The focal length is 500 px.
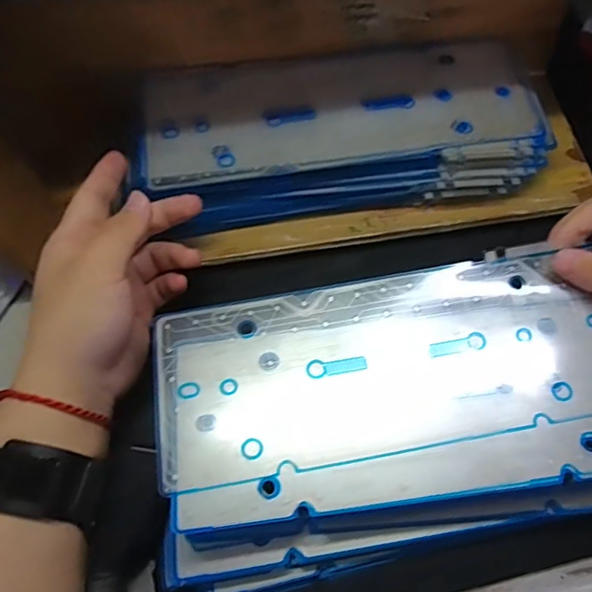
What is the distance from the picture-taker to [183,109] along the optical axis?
41.2 centimetres

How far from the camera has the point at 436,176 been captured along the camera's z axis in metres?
0.370

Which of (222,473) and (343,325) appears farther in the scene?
(343,325)

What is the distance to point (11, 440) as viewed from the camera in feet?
0.937

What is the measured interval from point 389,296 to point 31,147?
1.000ft

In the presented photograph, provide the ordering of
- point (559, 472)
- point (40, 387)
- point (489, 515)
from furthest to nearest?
1. point (40, 387)
2. point (489, 515)
3. point (559, 472)

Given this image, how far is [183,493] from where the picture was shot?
0.271 m

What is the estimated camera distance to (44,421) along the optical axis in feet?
0.979

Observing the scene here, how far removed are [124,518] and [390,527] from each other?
15.8 centimetres

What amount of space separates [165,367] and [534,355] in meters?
0.220

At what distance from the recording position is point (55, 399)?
0.976 feet

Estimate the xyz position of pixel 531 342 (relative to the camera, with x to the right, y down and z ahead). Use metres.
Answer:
(0.144, 0.028, 0.284)

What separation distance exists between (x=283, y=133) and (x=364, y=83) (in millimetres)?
79

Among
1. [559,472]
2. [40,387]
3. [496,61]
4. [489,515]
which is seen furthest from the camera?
[496,61]

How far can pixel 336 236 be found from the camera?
1.274 feet

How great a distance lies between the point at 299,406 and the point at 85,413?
122 millimetres

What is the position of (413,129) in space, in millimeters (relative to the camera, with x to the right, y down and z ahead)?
(88, -117, 375)

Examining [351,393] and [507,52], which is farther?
[507,52]

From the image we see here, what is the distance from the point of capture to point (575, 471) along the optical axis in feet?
0.799

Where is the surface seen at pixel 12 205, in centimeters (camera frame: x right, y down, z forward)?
(-18.1, -5.4, 38.0)

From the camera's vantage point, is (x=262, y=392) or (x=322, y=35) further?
(x=322, y=35)

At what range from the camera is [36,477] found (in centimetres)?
27.1

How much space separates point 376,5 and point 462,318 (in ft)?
0.815
